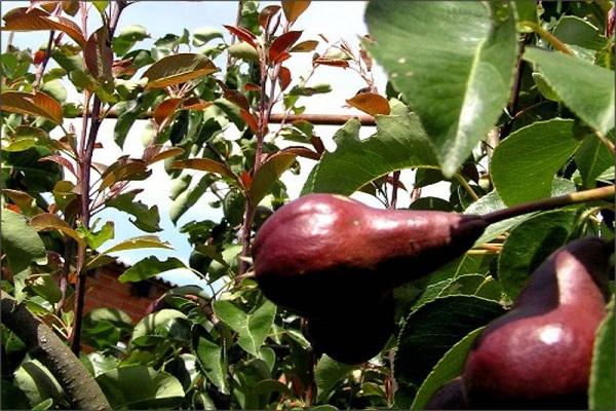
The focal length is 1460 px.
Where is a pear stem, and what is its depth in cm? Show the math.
Position in the image: (550, 203)
Opposite edges: (484, 218), (615, 190)
Apparent size = sqrt((615 - 484)^2 + (218 - 190)^2) = 134 px
Physical size ≈ 4.5 cm
Distance from the camera = focal length * physical size / apparent size = 1460 * 4.5 / 134 = 49.0 cm
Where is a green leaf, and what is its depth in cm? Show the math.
Position in the image: (371, 154)
Opposite edges: (302, 190), (424, 133)
Apparent size = sqrt((424 - 302)^2 + (190 - 133)^2) = 135 px
Physical size ≈ 5.5 cm
Distance from the camera = focal length * physical size / apparent size = 1460 * 5.5 / 135 = 59.5 cm
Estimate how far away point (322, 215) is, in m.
0.465
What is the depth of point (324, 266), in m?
0.460
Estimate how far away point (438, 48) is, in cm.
46.0
